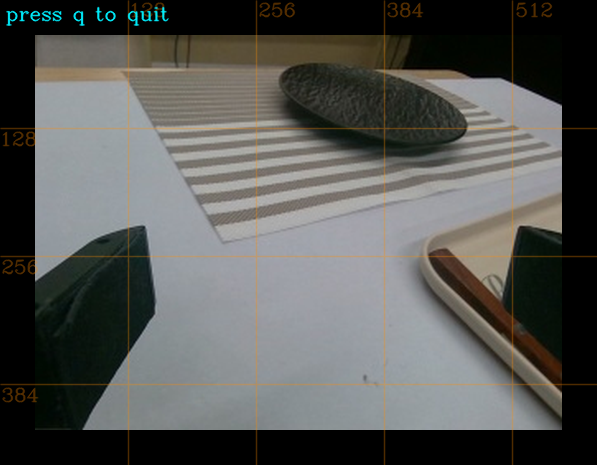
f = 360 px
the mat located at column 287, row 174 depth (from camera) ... 0.282 m
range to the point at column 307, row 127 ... 0.355 m
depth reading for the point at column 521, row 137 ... 0.459 m
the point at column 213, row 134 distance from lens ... 0.308 m
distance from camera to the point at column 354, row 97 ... 0.424 m
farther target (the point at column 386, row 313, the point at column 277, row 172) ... the point at column 277, row 172
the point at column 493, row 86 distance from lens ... 0.633 m
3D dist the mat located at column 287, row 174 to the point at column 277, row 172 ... 0.008 m
